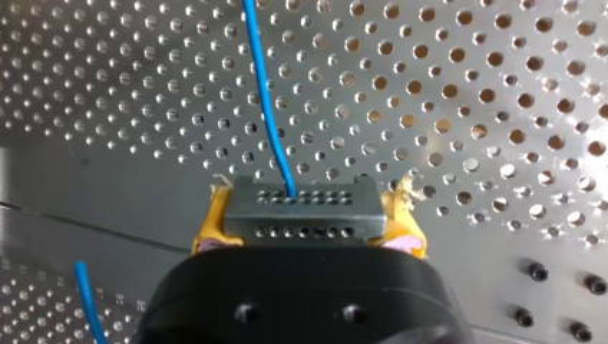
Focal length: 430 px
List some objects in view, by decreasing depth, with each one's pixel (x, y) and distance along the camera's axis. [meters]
- black bolt: [524, 317]; 0.253 m
- black bolt: [538, 271]; 0.248 m
- black bolt: [597, 285]; 0.239 m

